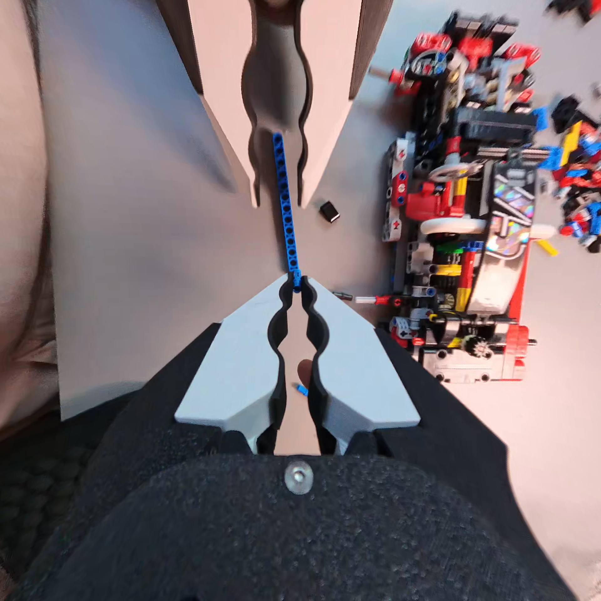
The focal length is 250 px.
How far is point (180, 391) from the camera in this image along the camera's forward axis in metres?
0.070

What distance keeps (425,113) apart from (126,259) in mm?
237

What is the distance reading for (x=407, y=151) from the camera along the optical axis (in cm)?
18.3

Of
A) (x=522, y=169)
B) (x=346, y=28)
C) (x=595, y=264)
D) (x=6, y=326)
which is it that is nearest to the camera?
(x=346, y=28)

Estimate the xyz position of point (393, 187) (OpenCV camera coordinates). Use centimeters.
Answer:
(6.7, -8.1, 18.1)

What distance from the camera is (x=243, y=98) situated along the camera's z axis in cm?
12.3

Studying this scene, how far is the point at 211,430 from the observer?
6.2 centimetres

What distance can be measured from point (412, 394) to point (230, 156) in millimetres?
147

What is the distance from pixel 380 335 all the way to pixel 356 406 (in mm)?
32

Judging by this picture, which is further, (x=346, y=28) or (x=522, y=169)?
(x=522, y=169)

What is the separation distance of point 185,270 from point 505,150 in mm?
212

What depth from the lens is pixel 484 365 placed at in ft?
0.558

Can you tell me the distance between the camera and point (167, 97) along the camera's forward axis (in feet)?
0.575

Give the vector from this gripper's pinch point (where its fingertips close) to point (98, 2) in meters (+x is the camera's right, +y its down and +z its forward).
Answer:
(-0.132, -0.180, 0.012)

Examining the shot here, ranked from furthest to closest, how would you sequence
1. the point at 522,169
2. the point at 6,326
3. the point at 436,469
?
the point at 6,326
the point at 522,169
the point at 436,469

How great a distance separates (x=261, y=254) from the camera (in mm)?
194

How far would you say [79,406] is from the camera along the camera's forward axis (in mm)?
195

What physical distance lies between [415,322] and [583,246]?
0.173 metres

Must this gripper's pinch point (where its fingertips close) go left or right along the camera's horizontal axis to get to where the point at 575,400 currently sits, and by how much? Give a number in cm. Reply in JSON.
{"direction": "right", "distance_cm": 25.8}

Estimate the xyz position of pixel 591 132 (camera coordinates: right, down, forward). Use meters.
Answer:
(0.234, -0.135, 0.203)

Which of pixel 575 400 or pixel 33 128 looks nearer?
pixel 33 128

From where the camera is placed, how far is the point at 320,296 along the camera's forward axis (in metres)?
0.112

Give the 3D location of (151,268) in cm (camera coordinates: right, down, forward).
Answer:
(-11.1, -2.4, 18.8)

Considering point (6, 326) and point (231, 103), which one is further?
point (6, 326)

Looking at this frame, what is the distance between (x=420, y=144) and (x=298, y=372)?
19.5cm

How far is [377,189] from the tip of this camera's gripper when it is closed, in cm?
10.3

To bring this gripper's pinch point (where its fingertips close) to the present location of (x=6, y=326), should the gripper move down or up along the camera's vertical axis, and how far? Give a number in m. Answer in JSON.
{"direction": "down", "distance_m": 0.031}
